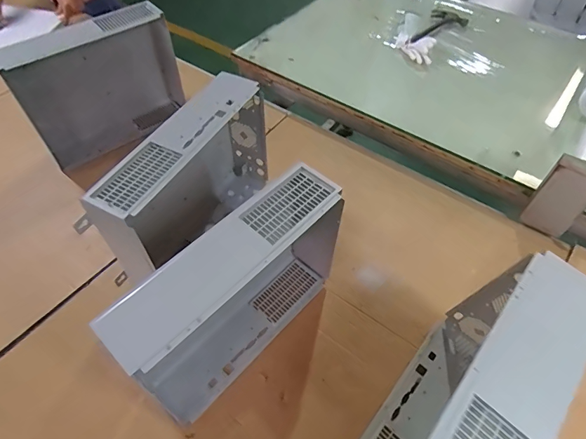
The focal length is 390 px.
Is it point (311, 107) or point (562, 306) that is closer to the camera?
point (562, 306)

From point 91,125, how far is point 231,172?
46.9cm

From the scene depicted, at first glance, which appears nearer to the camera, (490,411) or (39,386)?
(490,411)

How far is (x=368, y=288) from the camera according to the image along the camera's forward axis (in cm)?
90.5

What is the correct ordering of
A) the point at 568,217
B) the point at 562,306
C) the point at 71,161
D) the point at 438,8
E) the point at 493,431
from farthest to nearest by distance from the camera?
the point at 438,8, the point at 71,161, the point at 568,217, the point at 562,306, the point at 493,431

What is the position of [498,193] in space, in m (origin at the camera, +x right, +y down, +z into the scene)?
(0.538, -0.070, 1.049)

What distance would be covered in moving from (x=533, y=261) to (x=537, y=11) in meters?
2.26

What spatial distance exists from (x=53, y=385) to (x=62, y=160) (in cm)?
69.4

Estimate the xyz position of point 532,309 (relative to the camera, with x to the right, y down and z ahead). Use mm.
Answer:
(310, 117, 522)

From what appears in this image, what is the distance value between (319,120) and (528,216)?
4.398ft

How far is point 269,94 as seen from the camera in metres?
1.33

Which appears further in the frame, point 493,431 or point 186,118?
point 186,118

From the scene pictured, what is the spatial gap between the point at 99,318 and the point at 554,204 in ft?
3.06

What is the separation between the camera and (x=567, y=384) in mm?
485

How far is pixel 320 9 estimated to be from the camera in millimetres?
1545

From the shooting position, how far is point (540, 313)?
1.708 feet

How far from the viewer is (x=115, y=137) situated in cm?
125.0

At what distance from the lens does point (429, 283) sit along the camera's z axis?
0.89 metres

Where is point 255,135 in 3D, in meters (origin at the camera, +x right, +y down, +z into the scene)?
(-0.099, -0.218, 1.017)

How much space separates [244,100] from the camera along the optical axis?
2.725 feet

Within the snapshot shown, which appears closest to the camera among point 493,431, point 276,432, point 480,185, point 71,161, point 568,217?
point 493,431

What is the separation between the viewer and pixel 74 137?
116.6 centimetres

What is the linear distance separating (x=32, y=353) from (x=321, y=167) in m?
0.85
